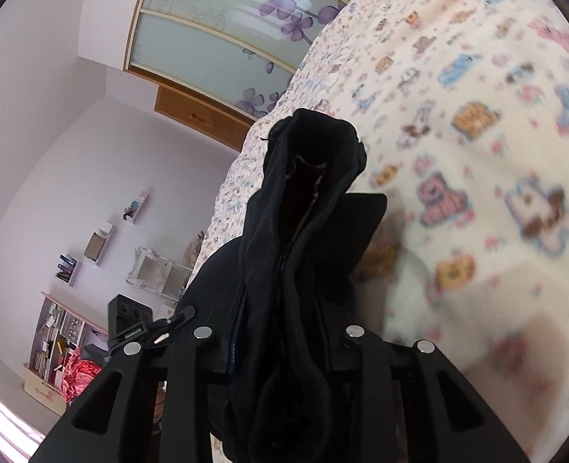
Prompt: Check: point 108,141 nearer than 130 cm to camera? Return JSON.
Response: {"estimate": false}

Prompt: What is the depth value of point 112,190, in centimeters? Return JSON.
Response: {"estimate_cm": 229.9}

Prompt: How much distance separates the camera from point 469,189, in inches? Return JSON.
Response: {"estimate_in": 4.1}

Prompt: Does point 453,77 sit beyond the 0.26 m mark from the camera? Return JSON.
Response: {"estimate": false}

